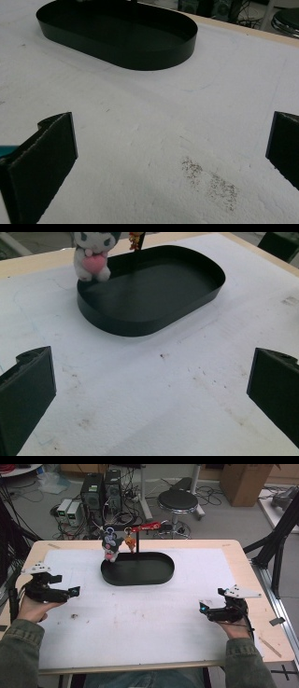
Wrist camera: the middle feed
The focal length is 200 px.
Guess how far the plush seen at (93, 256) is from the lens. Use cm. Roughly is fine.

Depth: 27cm.

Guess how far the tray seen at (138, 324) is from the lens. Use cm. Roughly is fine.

Depth: 26cm.

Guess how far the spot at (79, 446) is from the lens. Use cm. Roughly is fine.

Depth: 18cm.

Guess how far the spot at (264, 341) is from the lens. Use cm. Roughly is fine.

Depth: 35cm.

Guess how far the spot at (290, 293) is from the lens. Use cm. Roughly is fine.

Depth: 48cm.

